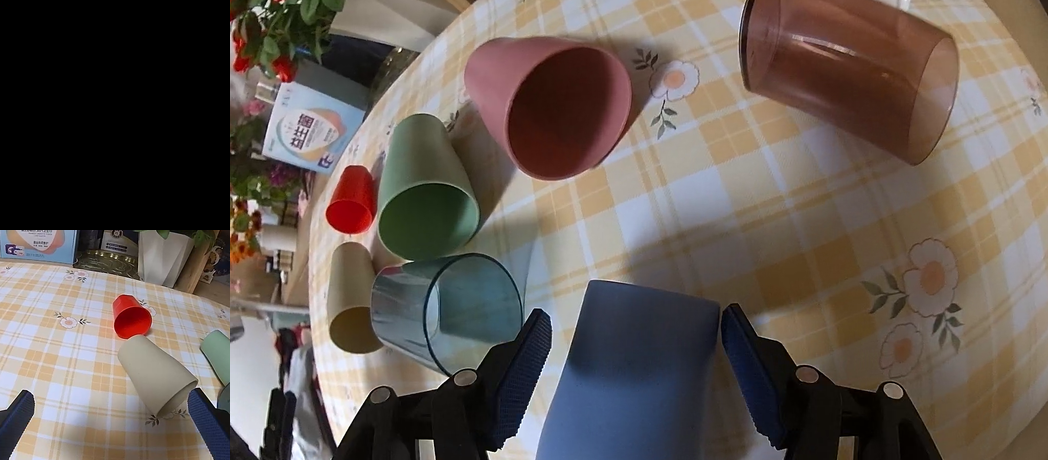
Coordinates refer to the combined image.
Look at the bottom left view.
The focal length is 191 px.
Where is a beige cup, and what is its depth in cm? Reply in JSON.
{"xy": [157, 374], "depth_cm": 21.7}
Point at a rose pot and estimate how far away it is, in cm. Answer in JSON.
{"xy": [164, 256], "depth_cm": 46.2}
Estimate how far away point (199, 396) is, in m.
0.096
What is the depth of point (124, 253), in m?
0.713
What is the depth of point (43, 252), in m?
0.538
